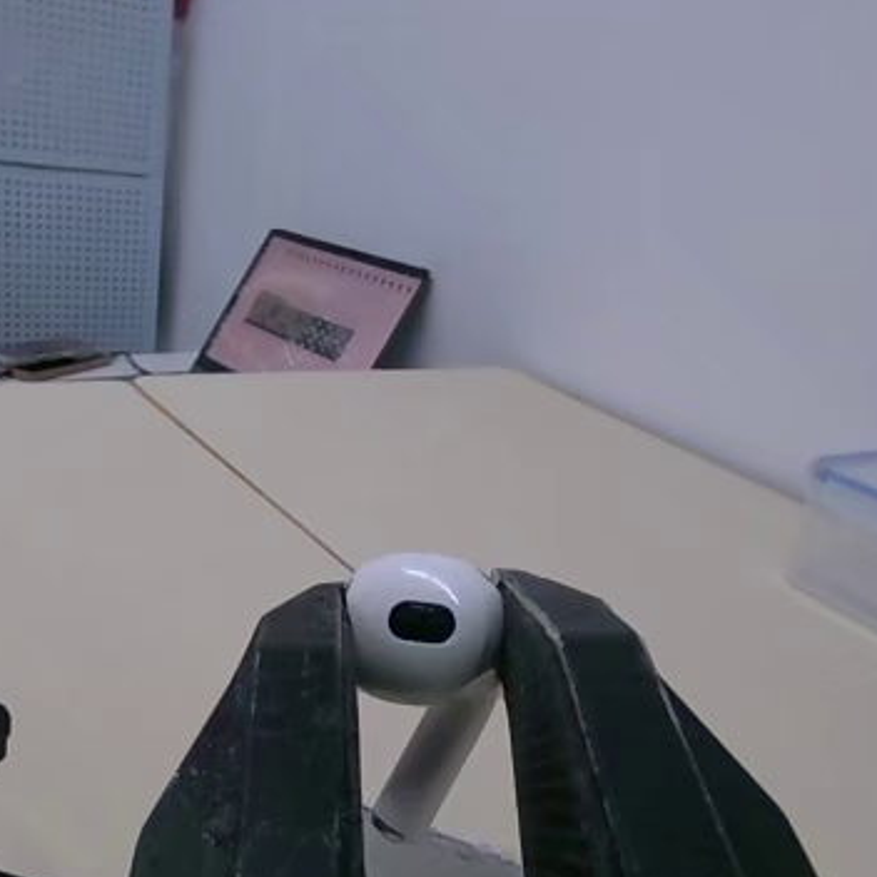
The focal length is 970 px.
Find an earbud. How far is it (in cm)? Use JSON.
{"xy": [427, 614], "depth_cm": 9.6}
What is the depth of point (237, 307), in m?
1.247
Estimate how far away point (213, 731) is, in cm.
7.5
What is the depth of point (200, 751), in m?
0.073
